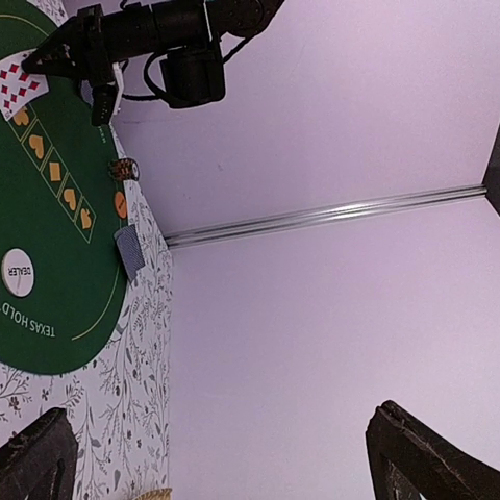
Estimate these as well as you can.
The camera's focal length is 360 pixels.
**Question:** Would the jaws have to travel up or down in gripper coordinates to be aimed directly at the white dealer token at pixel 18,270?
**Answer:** down

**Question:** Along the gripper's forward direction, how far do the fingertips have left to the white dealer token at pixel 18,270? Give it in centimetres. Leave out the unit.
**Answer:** 20.9

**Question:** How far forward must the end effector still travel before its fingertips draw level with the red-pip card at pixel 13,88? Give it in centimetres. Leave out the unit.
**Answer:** 30.4

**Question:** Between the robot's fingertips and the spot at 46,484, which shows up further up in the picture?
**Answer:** the robot's fingertips

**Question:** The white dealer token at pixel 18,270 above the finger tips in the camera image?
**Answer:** yes

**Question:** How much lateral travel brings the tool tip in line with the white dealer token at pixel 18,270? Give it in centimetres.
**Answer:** left: 19.4

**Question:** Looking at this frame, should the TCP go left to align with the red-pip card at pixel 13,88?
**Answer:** yes

